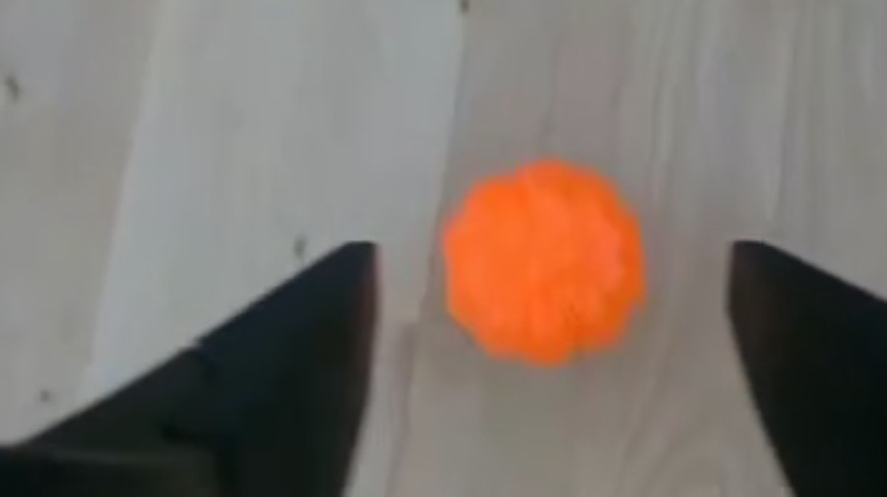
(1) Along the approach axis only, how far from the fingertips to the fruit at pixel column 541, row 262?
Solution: 7.4 cm.
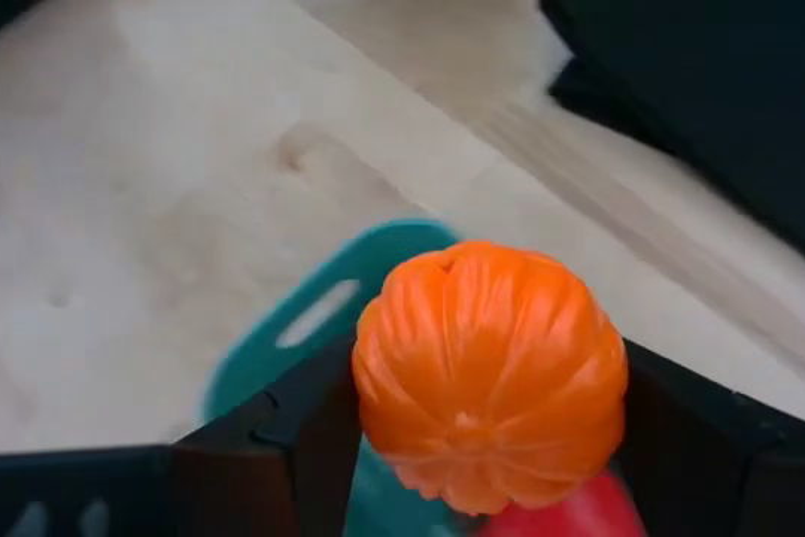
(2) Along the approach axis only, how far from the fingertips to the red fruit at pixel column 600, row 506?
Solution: 0.8 cm.
